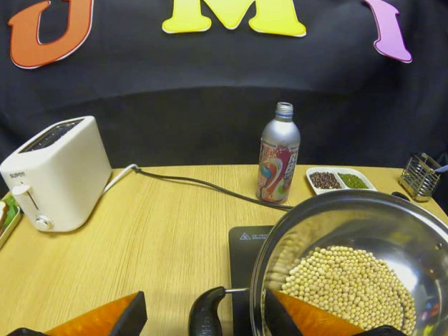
Would shifting the metal bottle @ (278, 153) a little to the right in the picture bring it closer to the white toaster there? Return JSON.

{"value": "no"}

Would the white toaster appear on the left or right if this photo were shown mirrored? Return JSON.

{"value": "right"}

Is less or more of the divided snack tray @ (335, 180) found on the photo's right half than on its left half? Return JSON.

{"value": "more"}

Because of the pot @ (366, 284), which side of the frame is the safe lane, left or right? Return JSON.

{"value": "left"}

